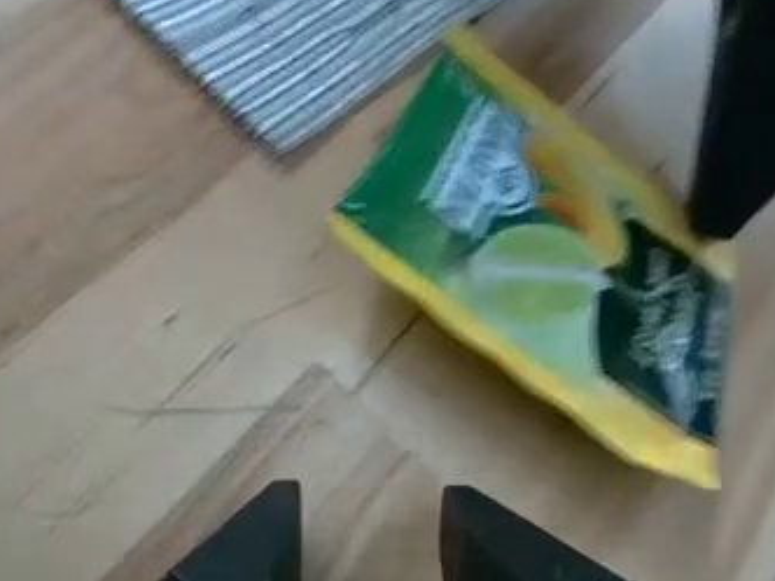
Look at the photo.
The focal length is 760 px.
width across the yellow-green lemon packet = 0.074 m
depth of the yellow-green lemon packet = 0.130 m
